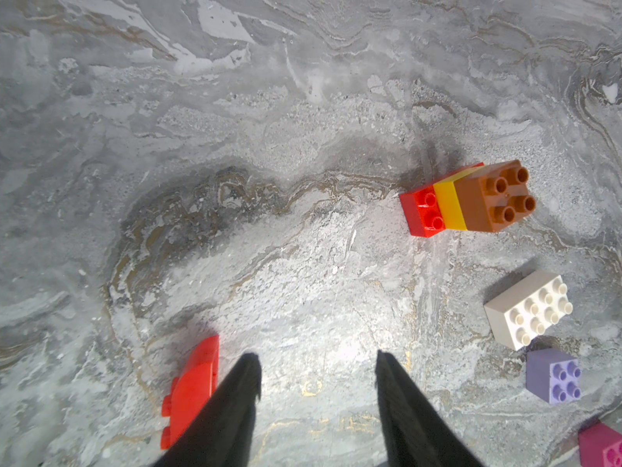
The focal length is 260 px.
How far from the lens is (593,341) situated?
0.808 feet

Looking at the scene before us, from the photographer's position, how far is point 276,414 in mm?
182

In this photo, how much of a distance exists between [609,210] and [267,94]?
332 millimetres

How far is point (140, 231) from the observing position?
15.7 cm

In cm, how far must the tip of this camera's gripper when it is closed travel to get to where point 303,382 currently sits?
10.1

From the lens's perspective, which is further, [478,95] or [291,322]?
[478,95]

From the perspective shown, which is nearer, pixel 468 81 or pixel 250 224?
pixel 250 224

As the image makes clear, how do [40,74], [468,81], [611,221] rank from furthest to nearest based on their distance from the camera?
[611,221] → [468,81] → [40,74]

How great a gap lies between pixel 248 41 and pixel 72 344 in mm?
197

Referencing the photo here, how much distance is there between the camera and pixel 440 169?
199mm

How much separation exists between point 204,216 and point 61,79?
101mm

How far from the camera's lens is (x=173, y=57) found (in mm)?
154

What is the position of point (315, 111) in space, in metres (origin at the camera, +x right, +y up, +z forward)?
(0.003, 0.078, 0.175)

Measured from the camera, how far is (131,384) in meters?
0.161

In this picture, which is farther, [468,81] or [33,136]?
[468,81]

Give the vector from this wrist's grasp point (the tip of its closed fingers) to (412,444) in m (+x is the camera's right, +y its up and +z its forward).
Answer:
(0.023, -0.004, -0.030)

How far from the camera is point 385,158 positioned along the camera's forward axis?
7.42 inches

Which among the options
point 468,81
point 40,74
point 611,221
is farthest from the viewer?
point 611,221

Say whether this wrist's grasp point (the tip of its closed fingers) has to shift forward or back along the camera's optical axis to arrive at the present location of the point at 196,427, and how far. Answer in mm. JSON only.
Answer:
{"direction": "back", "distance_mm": 31}

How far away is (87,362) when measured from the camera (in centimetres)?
15.5

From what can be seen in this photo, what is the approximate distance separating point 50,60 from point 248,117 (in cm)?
10.6

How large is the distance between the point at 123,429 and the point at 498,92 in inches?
13.66

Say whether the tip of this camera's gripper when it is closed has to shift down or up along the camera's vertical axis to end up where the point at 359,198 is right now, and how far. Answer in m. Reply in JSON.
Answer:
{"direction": "up", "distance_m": 0.070}

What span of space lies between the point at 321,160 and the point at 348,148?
22 millimetres

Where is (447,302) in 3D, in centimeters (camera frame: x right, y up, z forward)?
(10.9, -5.1, 20.7)

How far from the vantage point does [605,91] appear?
9.24 inches

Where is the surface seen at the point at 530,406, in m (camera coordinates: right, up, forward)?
(0.195, -0.143, 0.233)
